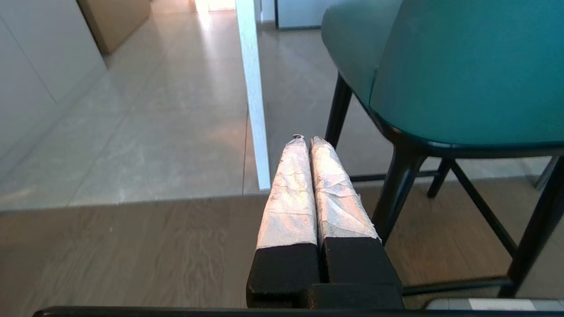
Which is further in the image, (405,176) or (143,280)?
(143,280)

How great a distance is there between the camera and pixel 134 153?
3.848 ft

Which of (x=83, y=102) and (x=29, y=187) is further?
(x=83, y=102)

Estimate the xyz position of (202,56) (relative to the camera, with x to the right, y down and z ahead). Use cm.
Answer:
(-54.2, -72.5, 193.0)

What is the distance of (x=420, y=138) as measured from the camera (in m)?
0.321

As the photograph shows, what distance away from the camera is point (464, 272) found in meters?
0.774

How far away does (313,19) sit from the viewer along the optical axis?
2.253 metres

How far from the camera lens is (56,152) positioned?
1198 millimetres

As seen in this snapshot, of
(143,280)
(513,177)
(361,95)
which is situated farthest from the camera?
(513,177)

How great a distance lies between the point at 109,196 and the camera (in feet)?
3.305

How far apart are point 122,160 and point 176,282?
2.023 feet

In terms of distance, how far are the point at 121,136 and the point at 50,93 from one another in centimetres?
45.0

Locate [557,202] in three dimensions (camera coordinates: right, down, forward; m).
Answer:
(0.459, 0.065, 0.473)

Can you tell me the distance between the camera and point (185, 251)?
2.768 ft

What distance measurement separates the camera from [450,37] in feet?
0.760

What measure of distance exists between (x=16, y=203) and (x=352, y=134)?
129.8 cm

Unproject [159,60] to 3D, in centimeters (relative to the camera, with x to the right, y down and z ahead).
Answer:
(-82.6, -69.6, 191.3)

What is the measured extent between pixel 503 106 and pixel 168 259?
84.4 centimetres

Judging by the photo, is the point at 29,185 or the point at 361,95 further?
the point at 29,185

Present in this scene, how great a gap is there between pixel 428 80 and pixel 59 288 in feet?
3.258

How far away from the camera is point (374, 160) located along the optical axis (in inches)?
43.94

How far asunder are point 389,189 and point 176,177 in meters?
0.845

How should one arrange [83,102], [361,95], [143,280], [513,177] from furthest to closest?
[83,102] > [513,177] > [143,280] > [361,95]
